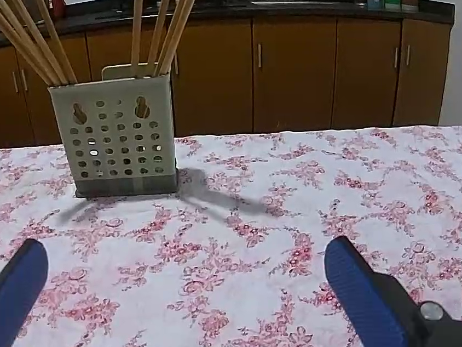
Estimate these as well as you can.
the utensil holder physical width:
13 centimetres
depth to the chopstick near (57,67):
33 centimetres
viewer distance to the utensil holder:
36 centimetres
